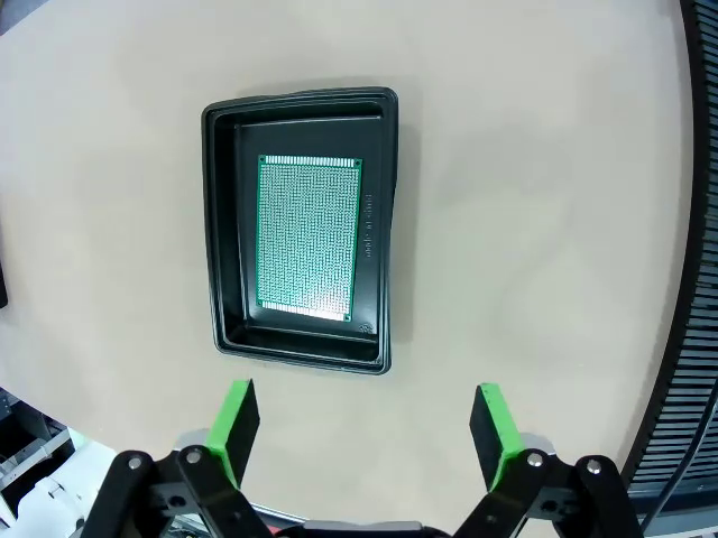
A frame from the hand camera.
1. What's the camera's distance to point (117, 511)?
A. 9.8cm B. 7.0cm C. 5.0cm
B
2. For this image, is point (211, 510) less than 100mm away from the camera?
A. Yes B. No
A
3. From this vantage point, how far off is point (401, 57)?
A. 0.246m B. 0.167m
A
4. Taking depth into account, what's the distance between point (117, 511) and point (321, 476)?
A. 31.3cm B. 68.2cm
A
